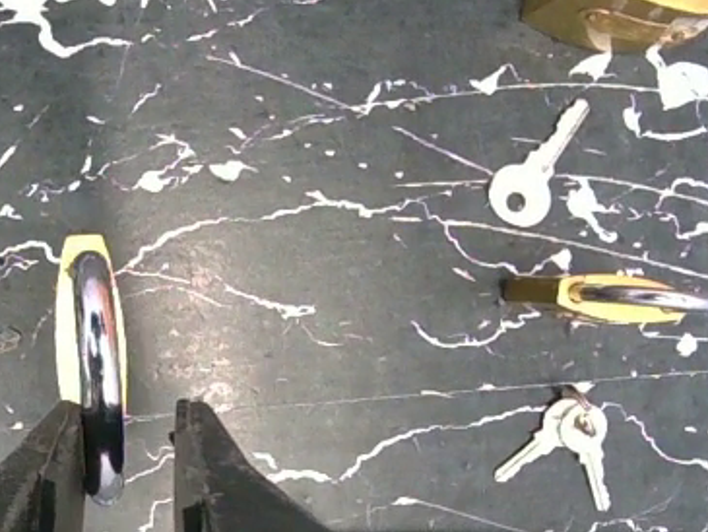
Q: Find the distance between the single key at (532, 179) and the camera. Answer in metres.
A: 0.271 meters
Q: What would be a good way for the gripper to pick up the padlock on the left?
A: Close the fingers gently on either side of it, then lift it straight up.
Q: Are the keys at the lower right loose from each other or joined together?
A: They are joined together at their heads by a small ring.
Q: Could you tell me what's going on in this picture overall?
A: Padlocks with yellowish, brassy bodies and some silver keys are spread out on a dark surface with white marble-like veins. Dark gripper fingers reach in from the lower left, close to one of the padlocks.
